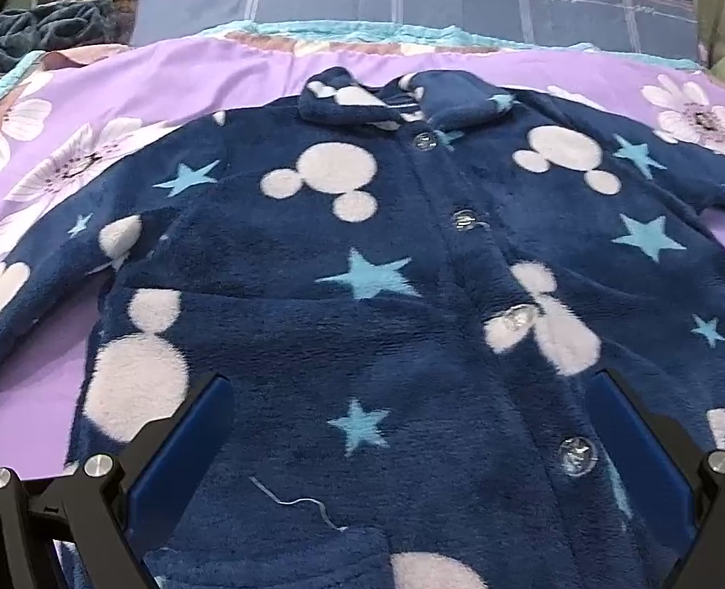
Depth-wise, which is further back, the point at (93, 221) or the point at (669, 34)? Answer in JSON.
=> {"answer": "point at (669, 34)"}
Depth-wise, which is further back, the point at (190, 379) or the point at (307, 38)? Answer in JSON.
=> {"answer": "point at (307, 38)"}
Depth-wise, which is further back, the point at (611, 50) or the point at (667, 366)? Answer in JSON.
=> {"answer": "point at (611, 50)"}
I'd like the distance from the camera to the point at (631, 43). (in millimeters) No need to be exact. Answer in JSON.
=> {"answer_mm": 774}
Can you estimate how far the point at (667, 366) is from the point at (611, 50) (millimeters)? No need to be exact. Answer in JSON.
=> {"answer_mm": 983}
